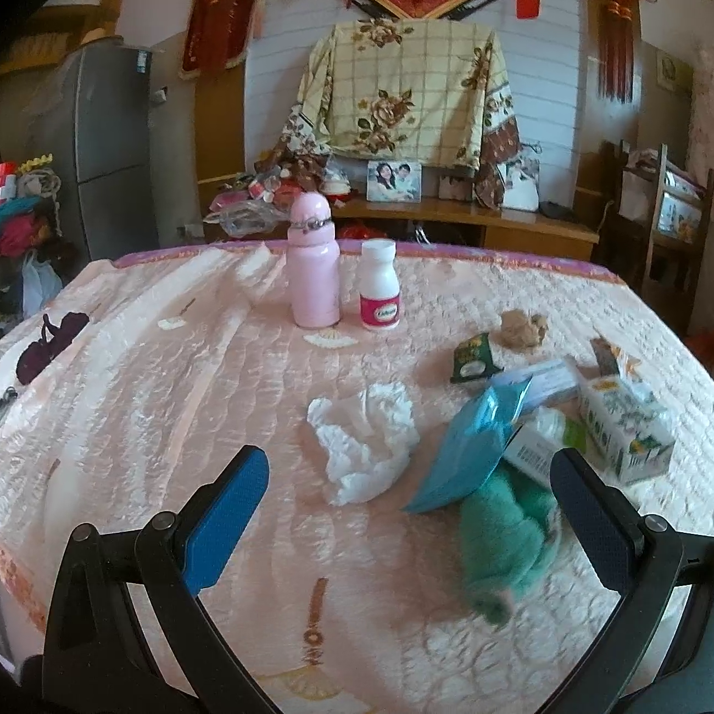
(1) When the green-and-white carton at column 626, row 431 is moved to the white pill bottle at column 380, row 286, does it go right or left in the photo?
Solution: left
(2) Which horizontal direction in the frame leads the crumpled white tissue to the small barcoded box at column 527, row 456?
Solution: right
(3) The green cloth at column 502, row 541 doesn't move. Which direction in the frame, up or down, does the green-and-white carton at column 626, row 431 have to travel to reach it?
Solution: down
